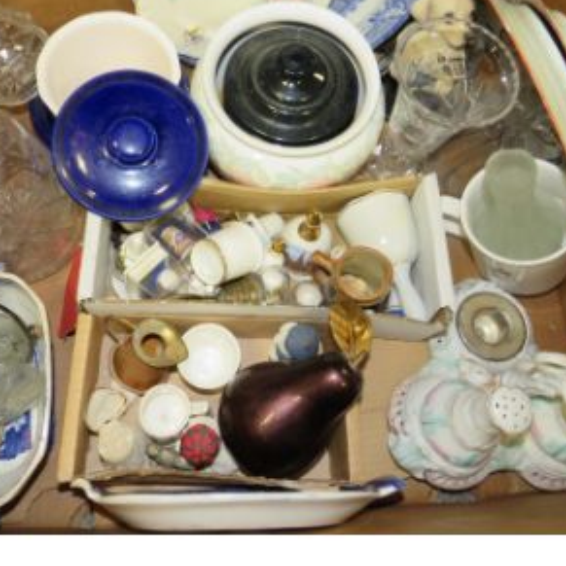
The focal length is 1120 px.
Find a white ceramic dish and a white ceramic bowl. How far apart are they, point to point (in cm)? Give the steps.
White ceramic dish: pixel (236, 506), depth ≈ 81.5 cm
White ceramic bowl: pixel (288, 158), depth ≈ 94.5 cm
Difference across the image ≈ 26.2 cm
Depth difference = 94.5 - 81.5 = 13.0 cm
Straight-line distance = √(difference across the image² + depth difference²) = √(26.2² + 13.0²) = 29.2 cm
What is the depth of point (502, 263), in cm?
102.5
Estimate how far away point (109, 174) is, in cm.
94.1
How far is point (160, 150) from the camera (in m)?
0.95
